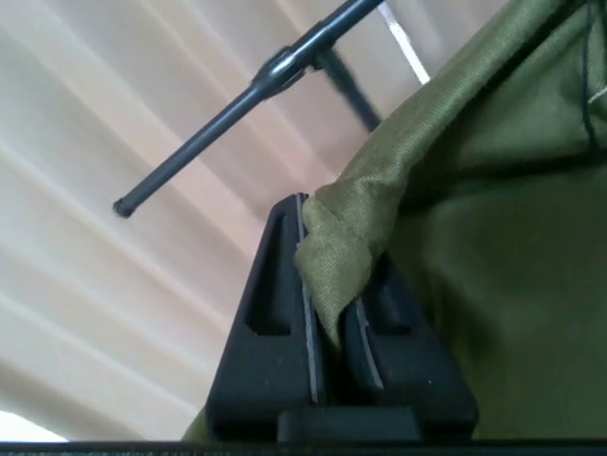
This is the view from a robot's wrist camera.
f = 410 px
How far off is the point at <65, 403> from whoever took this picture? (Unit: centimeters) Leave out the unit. 110.6
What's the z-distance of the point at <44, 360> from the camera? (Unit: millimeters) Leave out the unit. 1029
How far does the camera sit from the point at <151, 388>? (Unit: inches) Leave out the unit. 44.0
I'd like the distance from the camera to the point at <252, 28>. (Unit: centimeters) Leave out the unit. 59.1
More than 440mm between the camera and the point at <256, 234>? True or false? true
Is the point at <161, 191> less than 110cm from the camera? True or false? true
